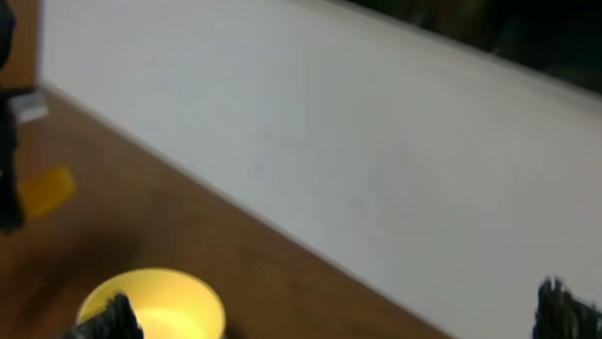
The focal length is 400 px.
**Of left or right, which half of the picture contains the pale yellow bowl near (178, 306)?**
left

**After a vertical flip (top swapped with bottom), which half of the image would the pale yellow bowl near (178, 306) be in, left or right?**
left

